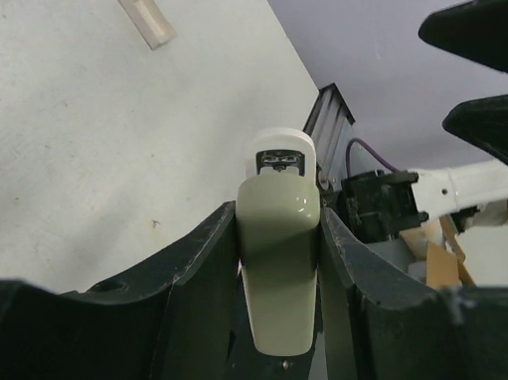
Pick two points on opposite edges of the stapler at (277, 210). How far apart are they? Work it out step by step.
Physical size ~ 10.2 cm
Edges: (277, 128), (277, 355)
Size in the image = 355 - 128 = 227 px
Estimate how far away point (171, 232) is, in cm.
34.1
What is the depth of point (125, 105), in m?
0.334
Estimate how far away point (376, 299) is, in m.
0.064
